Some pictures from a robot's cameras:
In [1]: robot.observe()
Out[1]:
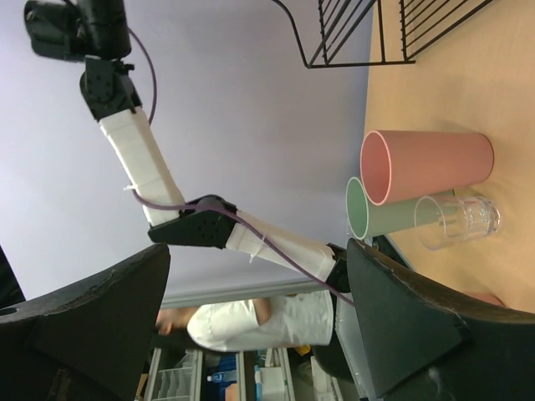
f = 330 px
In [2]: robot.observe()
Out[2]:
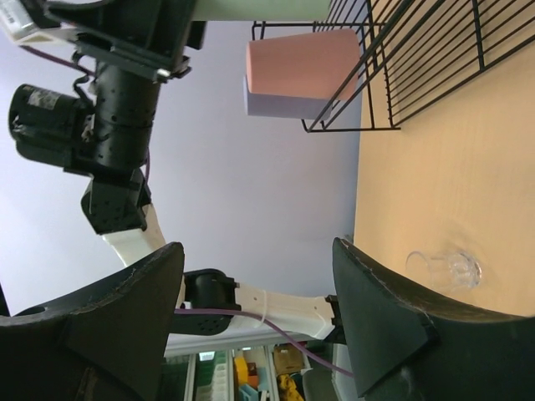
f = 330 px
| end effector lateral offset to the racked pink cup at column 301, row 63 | 4.4 centimeters right |
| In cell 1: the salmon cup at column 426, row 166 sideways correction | 17.0 centimeters right |
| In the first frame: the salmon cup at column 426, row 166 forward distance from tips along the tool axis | 16.7 centimeters |
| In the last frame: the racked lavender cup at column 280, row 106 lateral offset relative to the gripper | 2.4 centimeters right |
